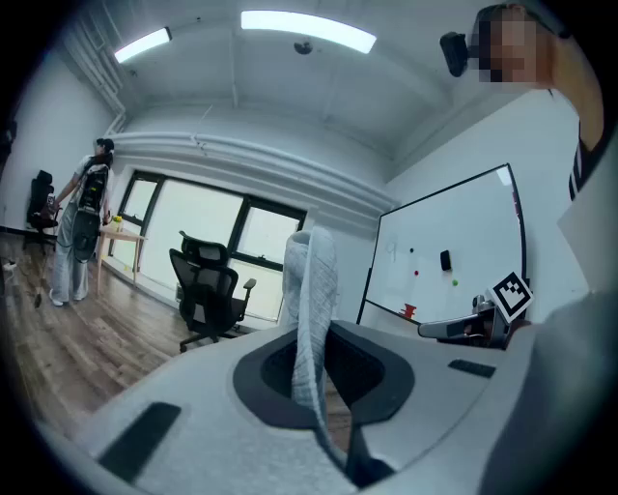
The distance between the lens and the point at (222, 143) is 1.21 m.
Comparing the point at (187, 313) and the point at (317, 153), the smaller distance from the camera belongs to the point at (187, 313).
From the look of it, the point at (244, 122) is 1.64 m from the camera.
Checking the point at (256, 127) against the point at (392, 140), the farther from the camera turns out to be the point at (392, 140).
Relative to the camera, the point at (371, 273) sits at a depth of 1.39 m.
